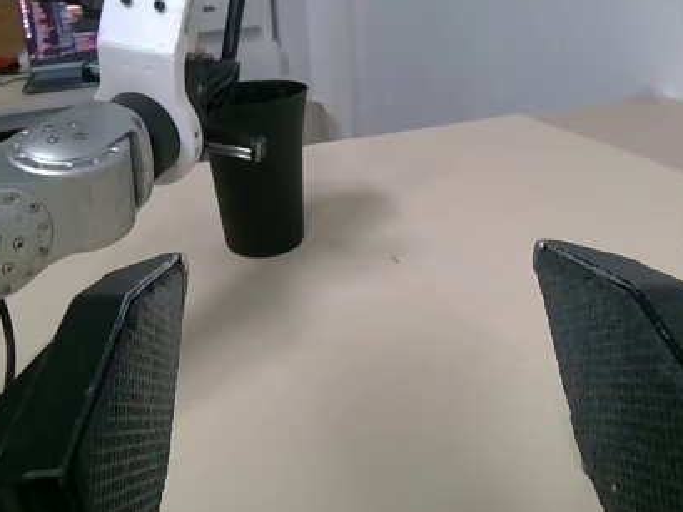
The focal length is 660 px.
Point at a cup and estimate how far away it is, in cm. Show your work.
Position in the image: (259, 195)
Endpoints: (212, 169), (301, 169)
Apparent size = 301 - 212 = 89 px
Physical size ~ 6.1 cm
Depth = focal length * physical size / apparent size = 660 * 6.1 / 89 = 45.2 cm
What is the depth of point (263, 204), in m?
0.452
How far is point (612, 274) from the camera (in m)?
0.080
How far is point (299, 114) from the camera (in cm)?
44.1
